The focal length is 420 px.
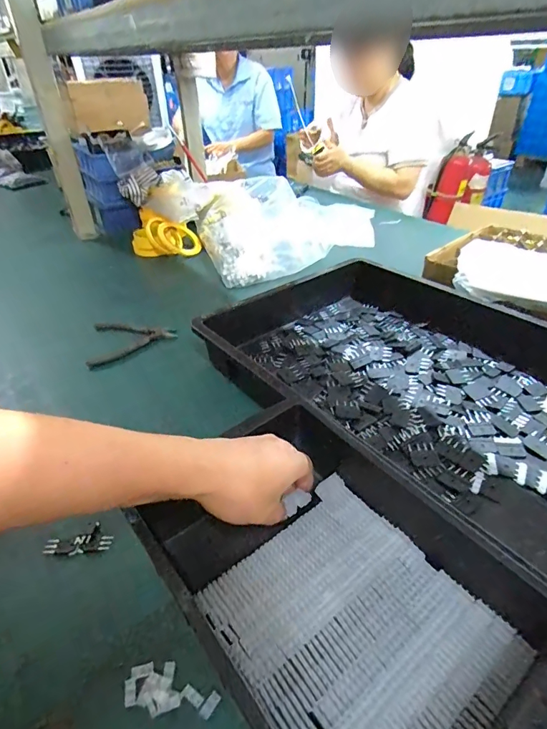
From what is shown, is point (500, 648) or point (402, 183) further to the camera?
point (402, 183)

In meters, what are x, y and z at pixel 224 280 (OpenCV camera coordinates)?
(-0.099, -0.169, 0.840)

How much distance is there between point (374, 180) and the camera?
1.39m

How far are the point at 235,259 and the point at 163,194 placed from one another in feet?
1.04

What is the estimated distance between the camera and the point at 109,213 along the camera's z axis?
3.496 feet

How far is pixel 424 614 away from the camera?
1.047 feet

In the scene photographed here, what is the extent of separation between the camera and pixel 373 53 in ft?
4.50

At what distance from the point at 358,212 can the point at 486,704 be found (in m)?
1.09

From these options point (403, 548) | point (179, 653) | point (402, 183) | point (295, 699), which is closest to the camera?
point (295, 699)

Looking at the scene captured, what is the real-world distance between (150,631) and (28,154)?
7.120 ft

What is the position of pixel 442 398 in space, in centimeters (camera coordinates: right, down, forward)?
(21.9, 4.4, 54.3)

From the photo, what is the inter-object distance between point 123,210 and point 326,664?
1050 mm

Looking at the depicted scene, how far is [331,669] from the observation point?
294mm

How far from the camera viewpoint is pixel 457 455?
1.521ft

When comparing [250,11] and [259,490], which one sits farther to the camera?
[250,11]

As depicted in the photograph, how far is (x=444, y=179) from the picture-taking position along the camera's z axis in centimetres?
186.4

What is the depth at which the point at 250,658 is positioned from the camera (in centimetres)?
29.9

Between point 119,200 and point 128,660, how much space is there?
1006 millimetres

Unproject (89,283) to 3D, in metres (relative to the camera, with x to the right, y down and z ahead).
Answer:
(-0.478, -0.211, 1.085)

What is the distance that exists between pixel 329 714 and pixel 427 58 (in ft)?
6.32

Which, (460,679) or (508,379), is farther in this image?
(508,379)

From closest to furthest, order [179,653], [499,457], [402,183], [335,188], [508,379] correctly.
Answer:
[179,653]
[499,457]
[508,379]
[402,183]
[335,188]

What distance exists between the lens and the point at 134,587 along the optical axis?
1.221 feet
